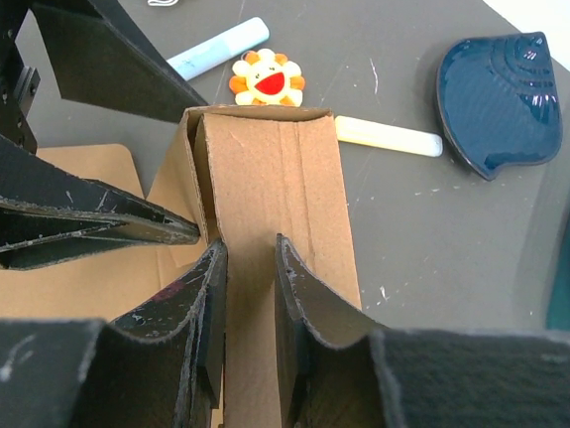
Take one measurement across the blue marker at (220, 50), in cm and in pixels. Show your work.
Physical size ≈ 2.3 cm
Opposite edges: (214, 37), (225, 61)
Size in pixels = sqrt((225 - 214)^2 + (61 - 37)^2) = 26 px
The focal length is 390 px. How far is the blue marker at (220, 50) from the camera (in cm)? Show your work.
Distance = focal length * physical size / size in pixels = 390 * 2.3 / 26 = 34.5 cm
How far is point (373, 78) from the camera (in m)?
0.41
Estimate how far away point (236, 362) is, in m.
0.13
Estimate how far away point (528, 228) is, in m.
0.42
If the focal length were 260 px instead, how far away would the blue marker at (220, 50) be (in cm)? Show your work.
Distance = focal length * physical size / size in pixels = 260 * 2.3 / 26 = 23.0 cm
